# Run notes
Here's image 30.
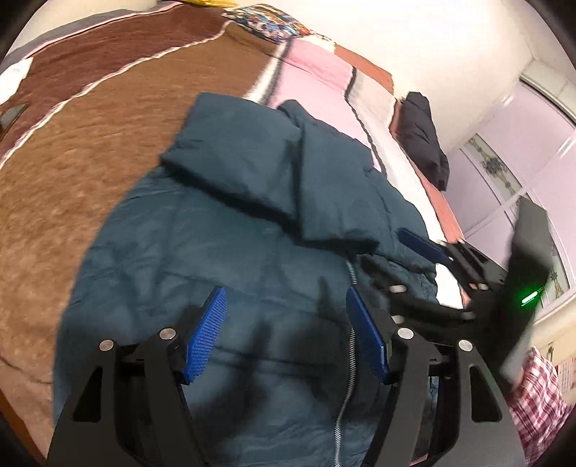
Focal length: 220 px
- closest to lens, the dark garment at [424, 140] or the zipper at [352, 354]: the zipper
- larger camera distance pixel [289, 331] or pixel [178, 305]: pixel [289, 331]
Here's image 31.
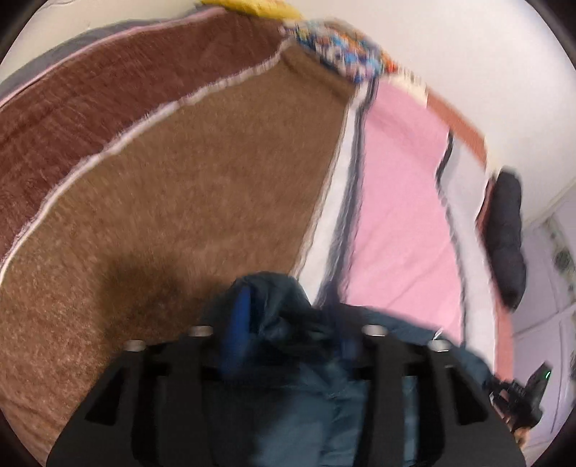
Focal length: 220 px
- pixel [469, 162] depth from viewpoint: 68 cm
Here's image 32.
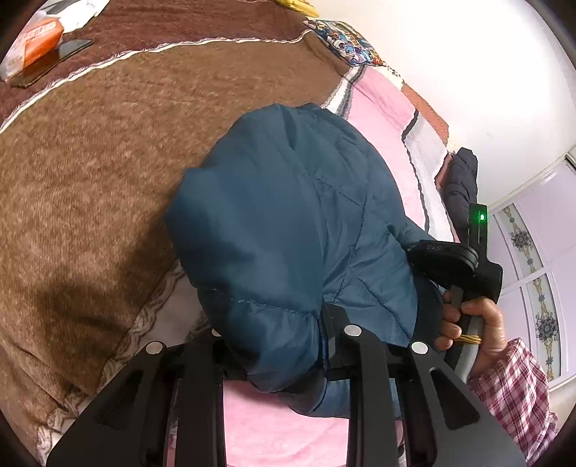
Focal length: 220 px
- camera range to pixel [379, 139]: 56 cm
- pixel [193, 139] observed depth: 19 cm
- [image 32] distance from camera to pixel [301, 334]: 8 cm
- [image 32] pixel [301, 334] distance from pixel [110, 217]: 15 cm
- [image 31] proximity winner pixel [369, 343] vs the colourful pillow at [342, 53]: pixel [369, 343]
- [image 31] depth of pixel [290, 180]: 31 cm
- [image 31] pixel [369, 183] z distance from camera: 40 cm
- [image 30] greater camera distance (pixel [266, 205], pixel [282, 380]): pixel [266, 205]
